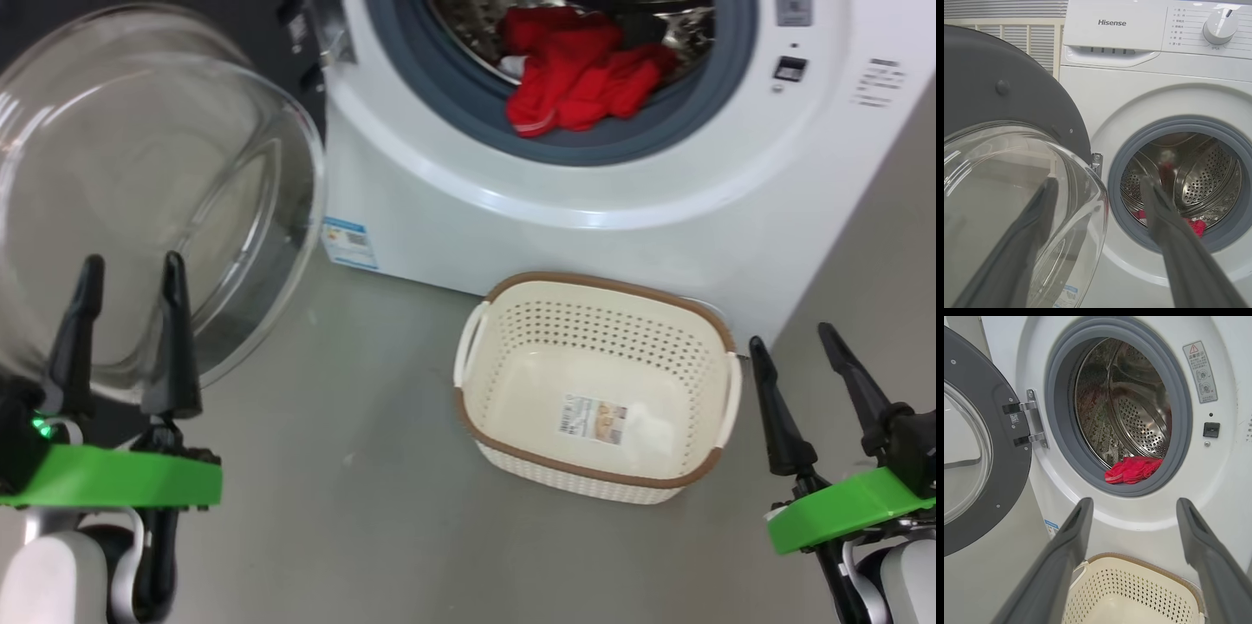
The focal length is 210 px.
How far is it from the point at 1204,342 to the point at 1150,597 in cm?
54.8

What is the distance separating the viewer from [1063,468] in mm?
572

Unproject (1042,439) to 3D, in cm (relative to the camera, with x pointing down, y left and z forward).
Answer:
(-7.7, 14.0, 56.8)

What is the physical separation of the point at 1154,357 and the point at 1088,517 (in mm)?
300

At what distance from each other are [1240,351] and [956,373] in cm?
46.7

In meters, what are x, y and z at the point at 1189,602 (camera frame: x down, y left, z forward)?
(0.288, -0.196, 0.406)

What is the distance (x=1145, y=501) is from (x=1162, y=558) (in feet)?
0.461

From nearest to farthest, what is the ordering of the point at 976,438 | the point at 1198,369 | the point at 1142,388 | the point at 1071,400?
1. the point at 1198,369
2. the point at 976,438
3. the point at 1071,400
4. the point at 1142,388

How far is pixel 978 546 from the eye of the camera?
2.885 feet

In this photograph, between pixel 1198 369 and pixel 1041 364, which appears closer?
pixel 1198 369

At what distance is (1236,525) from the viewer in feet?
1.018

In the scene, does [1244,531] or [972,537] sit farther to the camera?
[972,537]

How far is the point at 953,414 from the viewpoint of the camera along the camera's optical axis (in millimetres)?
437

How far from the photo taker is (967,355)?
1.415 feet

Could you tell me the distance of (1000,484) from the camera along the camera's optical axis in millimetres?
515

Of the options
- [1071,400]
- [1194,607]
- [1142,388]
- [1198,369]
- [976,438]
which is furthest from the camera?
[1142,388]

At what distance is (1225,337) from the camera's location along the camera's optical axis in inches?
9.32

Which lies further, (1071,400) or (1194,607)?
(1071,400)

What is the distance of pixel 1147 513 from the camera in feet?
1.469

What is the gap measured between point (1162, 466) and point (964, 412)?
39.3cm

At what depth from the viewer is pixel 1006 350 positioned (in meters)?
0.493

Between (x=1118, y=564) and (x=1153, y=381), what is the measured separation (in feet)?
1.903

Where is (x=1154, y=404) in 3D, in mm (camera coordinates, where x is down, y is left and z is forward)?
(-227, -195, 726)
